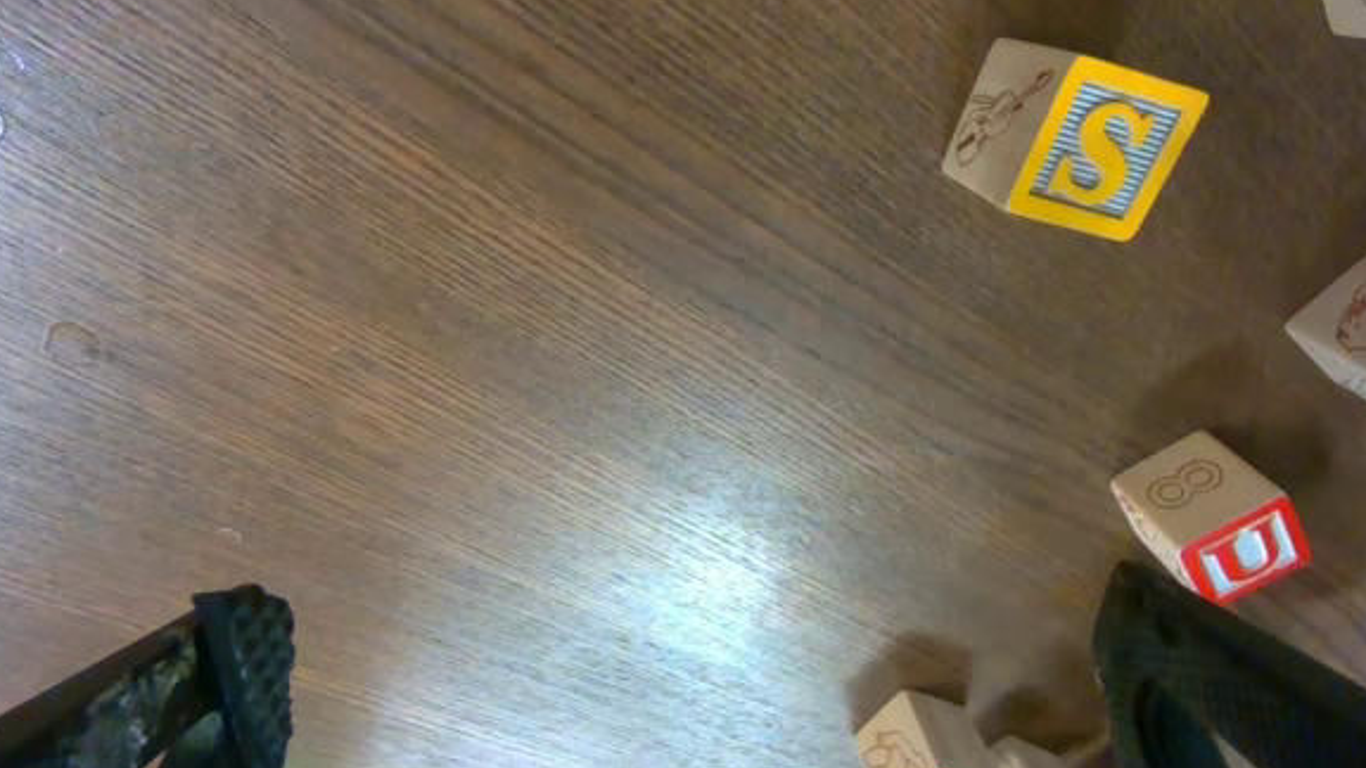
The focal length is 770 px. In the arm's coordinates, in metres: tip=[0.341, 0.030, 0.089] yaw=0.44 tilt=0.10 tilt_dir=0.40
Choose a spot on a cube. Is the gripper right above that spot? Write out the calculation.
Cube: at (1077, 126)
Where the gripper would land: (626, 308)
Offset right in the image ≈ 0.083 m
Offset up in the image ≈ 0.048 m
Image right, in the arm's axes = (cos(yaw), sin(yaw)) = (cos(0.44), sin(0.44)) = (0.905, 0.426)
Image up, in the arm's axes = (-sin(yaw), cos(yaw)) = (-0.426, 0.905)
Move = offset right × image right + offset up × image up = 0.083 × (0.905, 0.426) + 0.048 × (-0.426, 0.905) = (0.055, 0.079) m
Target = tip + move = (0.341, 0.030) + (0.055, 0.079) = (0.396, 0.109) m
Length of the move = √(0.055² + 0.079²) = 0.096 m
Lined up (within 0.02 m)? 0.096 ≥ 0.02, so no
